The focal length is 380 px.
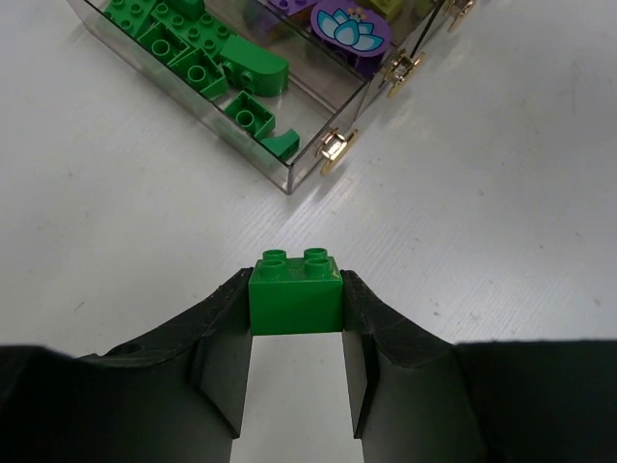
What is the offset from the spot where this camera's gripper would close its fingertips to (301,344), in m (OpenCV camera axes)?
(-0.001, 0.062, 0.124)

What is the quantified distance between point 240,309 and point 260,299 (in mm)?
14

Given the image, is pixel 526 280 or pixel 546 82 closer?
pixel 526 280

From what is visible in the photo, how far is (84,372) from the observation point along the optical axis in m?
0.042

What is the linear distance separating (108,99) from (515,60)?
13.56 inches

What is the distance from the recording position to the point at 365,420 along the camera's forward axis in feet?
0.254

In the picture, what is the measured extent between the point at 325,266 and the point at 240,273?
32 mm

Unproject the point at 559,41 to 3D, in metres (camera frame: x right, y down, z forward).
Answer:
(0.224, -0.176, 0.336)

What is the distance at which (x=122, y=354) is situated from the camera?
70 mm

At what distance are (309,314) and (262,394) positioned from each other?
0.539ft

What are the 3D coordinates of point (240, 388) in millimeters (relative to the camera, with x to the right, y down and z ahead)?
(-22, 46, 114)

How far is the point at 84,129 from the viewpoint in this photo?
28.7 centimetres

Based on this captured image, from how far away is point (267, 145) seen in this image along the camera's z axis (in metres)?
0.279

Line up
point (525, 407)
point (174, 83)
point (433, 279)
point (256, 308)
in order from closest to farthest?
point (525, 407) → point (256, 308) → point (174, 83) → point (433, 279)

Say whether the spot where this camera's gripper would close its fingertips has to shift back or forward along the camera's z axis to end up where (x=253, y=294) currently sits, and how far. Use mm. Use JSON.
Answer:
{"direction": "back", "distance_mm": 22}

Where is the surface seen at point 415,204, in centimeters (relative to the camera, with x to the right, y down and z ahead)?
(8.3, -2.5, 29.9)

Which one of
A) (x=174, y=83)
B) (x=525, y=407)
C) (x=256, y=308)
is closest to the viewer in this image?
(x=525, y=407)

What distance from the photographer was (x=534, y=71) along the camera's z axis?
0.329 m

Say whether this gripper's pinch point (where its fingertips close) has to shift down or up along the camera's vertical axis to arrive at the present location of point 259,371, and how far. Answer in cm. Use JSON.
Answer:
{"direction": "down", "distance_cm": 8.0}

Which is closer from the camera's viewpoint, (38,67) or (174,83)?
(174,83)

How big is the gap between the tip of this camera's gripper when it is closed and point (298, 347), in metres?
0.139

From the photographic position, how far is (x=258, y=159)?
26.5cm

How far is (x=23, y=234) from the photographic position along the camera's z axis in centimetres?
27.0

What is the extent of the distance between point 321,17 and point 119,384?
0.984 ft

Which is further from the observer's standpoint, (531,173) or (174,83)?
(531,173)

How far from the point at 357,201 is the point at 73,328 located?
225 millimetres

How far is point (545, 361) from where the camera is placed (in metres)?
0.033
